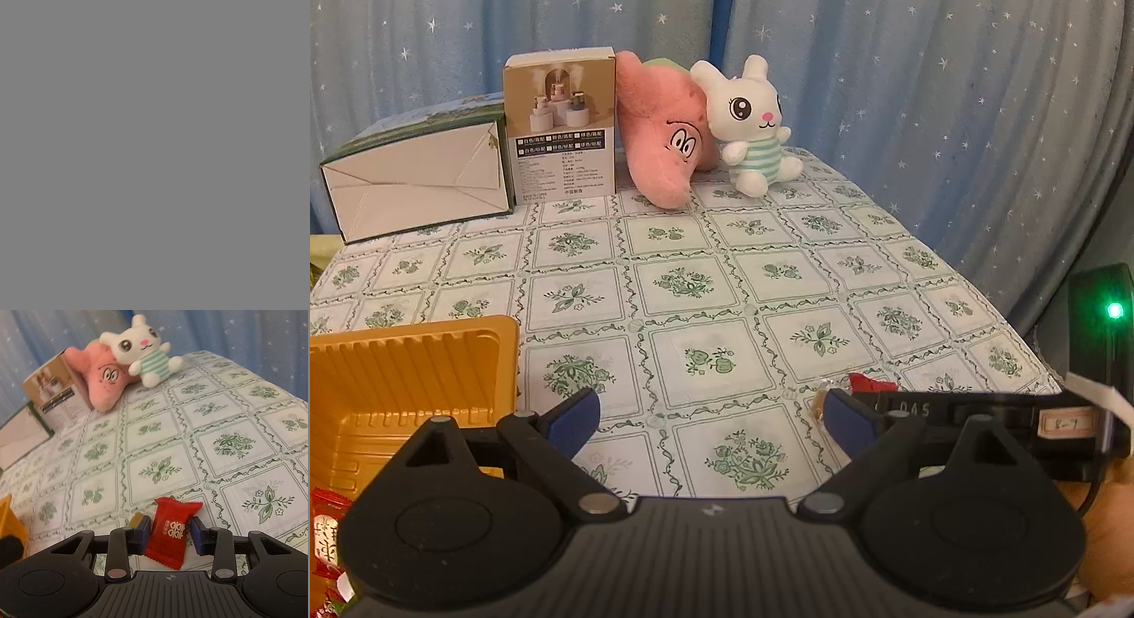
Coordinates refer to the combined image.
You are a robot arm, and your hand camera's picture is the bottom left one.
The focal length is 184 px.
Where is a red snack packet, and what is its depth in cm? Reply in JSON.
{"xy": [170, 529], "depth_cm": 13.9}
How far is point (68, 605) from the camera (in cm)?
3.7
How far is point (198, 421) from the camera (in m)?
0.26
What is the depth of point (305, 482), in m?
0.16
